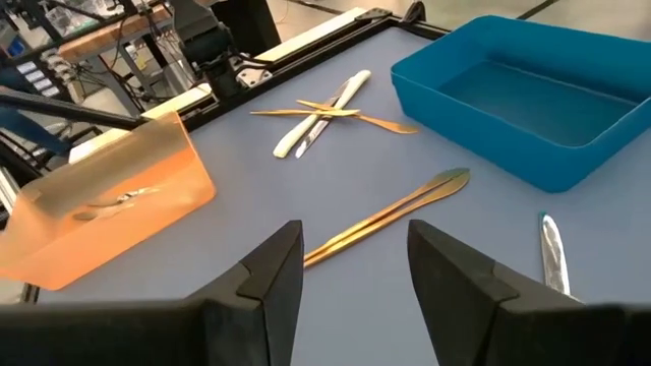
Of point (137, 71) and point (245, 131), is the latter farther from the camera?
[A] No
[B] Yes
A
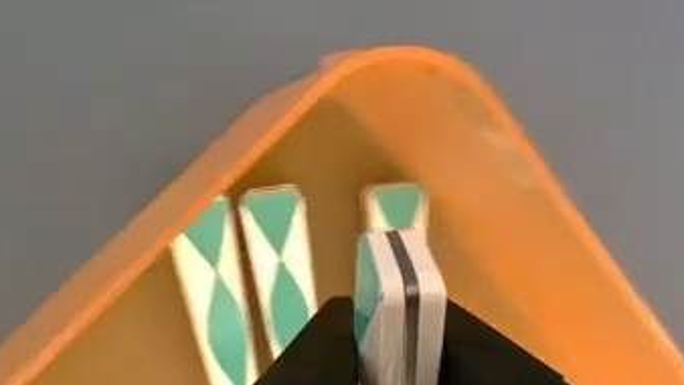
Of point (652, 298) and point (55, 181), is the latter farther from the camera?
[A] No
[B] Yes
A
